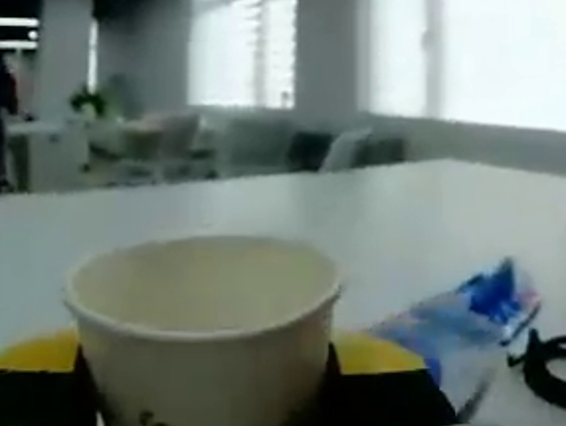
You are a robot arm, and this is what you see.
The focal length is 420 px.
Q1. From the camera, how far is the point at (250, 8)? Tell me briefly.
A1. Around 3.55 metres.

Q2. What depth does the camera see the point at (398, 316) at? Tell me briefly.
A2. Approximately 0.36 metres.

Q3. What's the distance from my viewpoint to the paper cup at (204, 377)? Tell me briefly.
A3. The paper cup at (204, 377) sits about 0.07 metres away.

